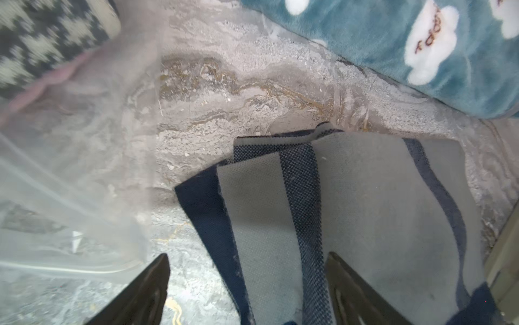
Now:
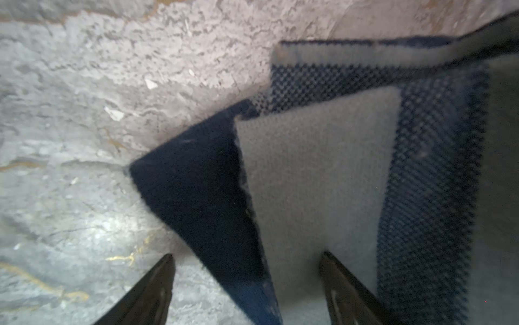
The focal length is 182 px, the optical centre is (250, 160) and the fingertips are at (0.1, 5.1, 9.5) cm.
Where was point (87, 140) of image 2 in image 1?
[158, 178]
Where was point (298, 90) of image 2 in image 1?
[244, 154]
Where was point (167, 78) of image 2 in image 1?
[193, 152]
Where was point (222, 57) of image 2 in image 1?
[217, 142]
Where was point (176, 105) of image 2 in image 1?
[196, 162]
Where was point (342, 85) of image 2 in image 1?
[262, 152]
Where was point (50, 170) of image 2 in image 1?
[141, 190]
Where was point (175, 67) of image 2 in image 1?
[197, 147]
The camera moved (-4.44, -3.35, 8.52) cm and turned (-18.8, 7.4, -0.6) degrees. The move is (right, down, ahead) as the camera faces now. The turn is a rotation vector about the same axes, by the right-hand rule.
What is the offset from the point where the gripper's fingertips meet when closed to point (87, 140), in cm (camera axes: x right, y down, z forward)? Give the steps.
Match in image 1: (158, 178)
Lens distortion: small
Without the rotation = (158, 178) rotated by (18.8, -7.4, 0.6) degrees = (124, 115)
Parallax in x = 124 − 87 = 37 px
Pixels from centre = 124 − 250 = -126 px
Depth = (focal length × move right − pixels from centre × move ahead) ÷ parallax = (182 × (-4.44) − (-126) × 8.52) ÷ 37 = (-808.08 − (-1073.52)) ÷ 37 = 265.44 ÷ 37 = 7.2 cm
Right of the camera = (x − centre x) × depth ÷ focal length = (87 − 250) × 7.2 ÷ 182 = -6.4 cm
Down from the camera = (y − centre y) × depth ÷ focal length = (140 − 160) × 7.2 ÷ 182 = -0.8 cm
From the fingertips = (right, down, depth) − fingertips = (-6.4, -0.8, 7.2) − (0.1, 5.1, 9.5) = (-6.5, -5.9, -2.3) cm
Would closing now pinch that exact spot? no
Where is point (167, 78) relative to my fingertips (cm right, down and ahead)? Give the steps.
Match in image 1: (193, 152)
Lens distortion: small
Without the rotation = (193, 152) rotated by (18.8, -7.4, 0.6) degrees = (161, 86)
Parallax in y = 86 − 78 = 8 px, too small to triangulate
Depth ≈ 7.9 cm
Right of the camera ≈ -3.6 cm
Down from the camera ≈ -3.3 cm
From the fingertips = (right, down, depth) − fingertips = (-3.6, -3.3, 7.9) − (0.1, 5.1, 9.5) = (-3.7, -8.4, -1.6) cm
Would closing now pinch that exact spot? no
